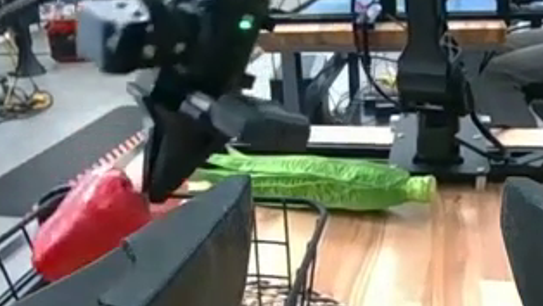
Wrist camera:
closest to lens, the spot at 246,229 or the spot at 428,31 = The spot at 246,229
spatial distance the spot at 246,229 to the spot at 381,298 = 43.7 centimeters
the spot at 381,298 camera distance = 50.8 centimeters
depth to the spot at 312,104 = 208.3 centimeters
